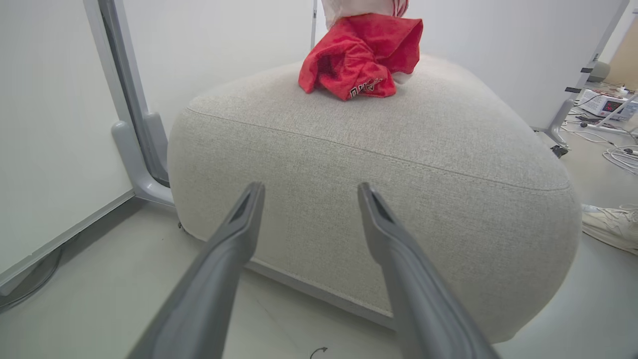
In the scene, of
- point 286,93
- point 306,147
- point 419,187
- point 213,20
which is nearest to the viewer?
point 419,187

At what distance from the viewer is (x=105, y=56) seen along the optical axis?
1.488ft

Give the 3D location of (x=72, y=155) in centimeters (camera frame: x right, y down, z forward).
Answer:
(-46.7, -3.2, 44.0)

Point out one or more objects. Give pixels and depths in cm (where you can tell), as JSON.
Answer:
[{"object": "pale shoe", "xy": [611, 225]}, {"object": "seat", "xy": [374, 164], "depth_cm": 26.3}]

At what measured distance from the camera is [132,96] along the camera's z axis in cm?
52.7

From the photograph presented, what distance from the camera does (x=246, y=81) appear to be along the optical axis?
15.94 inches

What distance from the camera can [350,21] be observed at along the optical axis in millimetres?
326

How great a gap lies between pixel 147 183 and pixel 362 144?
1.888 feet

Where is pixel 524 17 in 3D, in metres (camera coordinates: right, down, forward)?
(0.821, -0.621, 0.929)

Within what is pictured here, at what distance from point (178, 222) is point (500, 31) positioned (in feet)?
4.500

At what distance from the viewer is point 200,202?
0.370m

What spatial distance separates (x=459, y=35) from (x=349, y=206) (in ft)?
3.801

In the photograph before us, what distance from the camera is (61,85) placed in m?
0.396

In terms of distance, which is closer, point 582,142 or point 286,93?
point 286,93

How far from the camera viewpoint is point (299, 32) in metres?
1.179

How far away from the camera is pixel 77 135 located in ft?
1.442

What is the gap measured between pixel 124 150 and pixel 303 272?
49.2cm

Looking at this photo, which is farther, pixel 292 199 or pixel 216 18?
pixel 216 18
